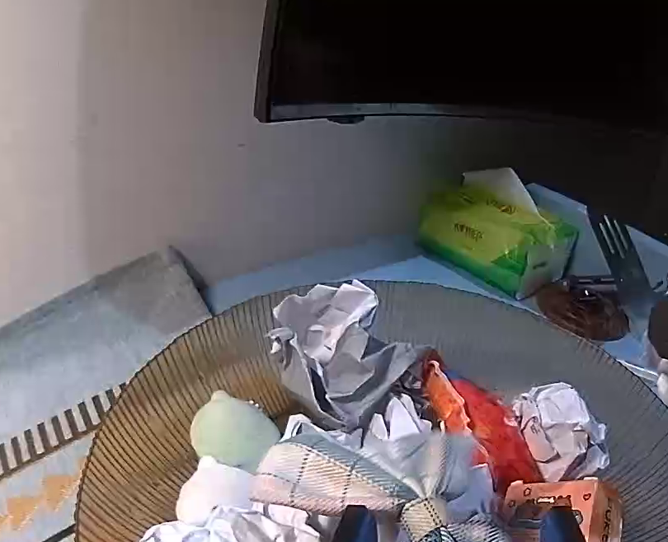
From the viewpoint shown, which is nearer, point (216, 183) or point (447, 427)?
point (447, 427)

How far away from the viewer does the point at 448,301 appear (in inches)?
11.44

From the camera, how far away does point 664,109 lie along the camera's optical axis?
0.56 metres

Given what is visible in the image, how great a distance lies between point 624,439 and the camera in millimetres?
216

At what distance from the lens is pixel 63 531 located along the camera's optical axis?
0.21 metres

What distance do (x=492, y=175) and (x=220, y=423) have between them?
380 millimetres

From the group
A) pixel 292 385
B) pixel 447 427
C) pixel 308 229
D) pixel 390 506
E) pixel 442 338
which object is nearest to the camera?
pixel 390 506

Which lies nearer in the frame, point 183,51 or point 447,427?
point 447,427

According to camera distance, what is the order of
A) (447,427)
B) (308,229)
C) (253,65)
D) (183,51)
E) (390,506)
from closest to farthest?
(390,506) → (447,427) → (183,51) → (253,65) → (308,229)

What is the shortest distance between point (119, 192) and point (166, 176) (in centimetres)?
3.8

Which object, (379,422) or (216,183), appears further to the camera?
(216,183)

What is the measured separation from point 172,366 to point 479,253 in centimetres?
32.1

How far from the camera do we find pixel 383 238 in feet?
1.74

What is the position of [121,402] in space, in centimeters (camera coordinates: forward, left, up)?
(20.1, 9.3, -5.0)

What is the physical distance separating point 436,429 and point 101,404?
0.21m

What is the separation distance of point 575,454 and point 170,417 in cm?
19.0

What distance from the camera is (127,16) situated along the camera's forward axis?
0.954ft

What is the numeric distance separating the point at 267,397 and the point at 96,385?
0.14 meters

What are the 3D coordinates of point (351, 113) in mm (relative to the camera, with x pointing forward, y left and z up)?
(311, -7, 100)

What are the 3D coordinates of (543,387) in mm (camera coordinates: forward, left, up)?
(227, -102, -55)

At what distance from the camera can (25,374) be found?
31.2 cm

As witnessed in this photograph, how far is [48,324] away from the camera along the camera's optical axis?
1.099ft

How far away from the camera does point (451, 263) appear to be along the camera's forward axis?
0.50 meters
